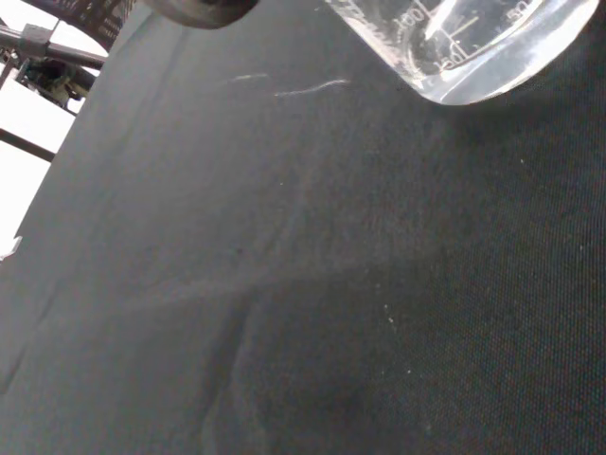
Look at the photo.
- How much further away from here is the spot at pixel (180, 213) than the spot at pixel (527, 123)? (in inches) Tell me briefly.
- Looks like 5.8 in.
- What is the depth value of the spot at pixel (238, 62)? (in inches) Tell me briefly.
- It's about 13.7 in away.
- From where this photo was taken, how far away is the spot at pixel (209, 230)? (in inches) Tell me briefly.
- About 10.4 in.
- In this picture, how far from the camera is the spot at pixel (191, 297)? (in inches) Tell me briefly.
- 9.7 in.
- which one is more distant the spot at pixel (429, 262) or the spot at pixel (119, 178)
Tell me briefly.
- the spot at pixel (119, 178)
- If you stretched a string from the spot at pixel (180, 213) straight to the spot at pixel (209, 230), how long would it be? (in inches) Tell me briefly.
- Looks like 1.7 in.
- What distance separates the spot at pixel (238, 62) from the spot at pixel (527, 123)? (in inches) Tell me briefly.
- About 9.0 in.
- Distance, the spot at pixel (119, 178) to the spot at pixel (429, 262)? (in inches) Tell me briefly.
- The distance is about 12.2 in.
